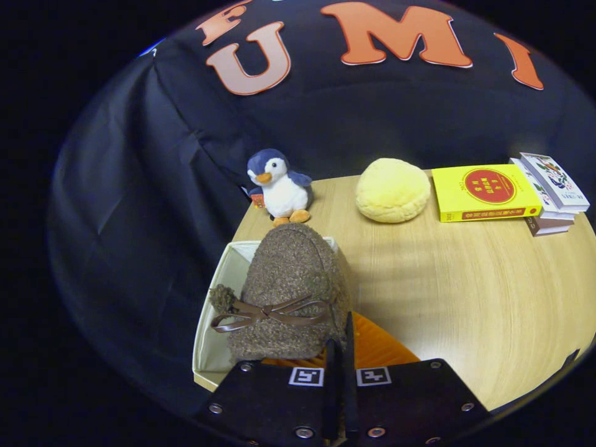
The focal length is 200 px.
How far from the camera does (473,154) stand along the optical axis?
412 millimetres

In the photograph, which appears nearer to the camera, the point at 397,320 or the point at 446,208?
the point at 397,320

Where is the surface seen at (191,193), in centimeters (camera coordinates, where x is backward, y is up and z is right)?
(-85.4, 16.1, -50.5)

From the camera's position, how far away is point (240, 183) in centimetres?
97.6

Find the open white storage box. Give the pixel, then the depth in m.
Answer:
(220, 346), 0.248 m

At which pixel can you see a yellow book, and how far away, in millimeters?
[484, 192], 307 millimeters

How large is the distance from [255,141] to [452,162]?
0.735 meters

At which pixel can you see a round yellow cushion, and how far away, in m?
(392, 189), 0.357 m

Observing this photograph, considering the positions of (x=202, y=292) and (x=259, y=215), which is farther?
(x=202, y=292)

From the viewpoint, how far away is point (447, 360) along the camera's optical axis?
7.39 inches

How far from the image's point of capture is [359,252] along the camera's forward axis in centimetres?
41.2

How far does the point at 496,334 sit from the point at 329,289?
344 millimetres

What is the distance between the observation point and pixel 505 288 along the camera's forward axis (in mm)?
205

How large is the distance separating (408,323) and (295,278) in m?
0.272

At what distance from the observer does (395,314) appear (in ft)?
0.962

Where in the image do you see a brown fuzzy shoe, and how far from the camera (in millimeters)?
(289, 282), 138 millimeters

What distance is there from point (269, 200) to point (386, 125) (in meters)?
0.416

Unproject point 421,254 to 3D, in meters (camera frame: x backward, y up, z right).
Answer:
(-0.343, -0.071, 0.241)

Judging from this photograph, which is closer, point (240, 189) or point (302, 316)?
point (302, 316)

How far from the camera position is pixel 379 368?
0.191ft

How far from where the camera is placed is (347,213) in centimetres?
50.2

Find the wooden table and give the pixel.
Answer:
(484,292)

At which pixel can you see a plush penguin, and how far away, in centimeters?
[280,187], 49.8 centimeters
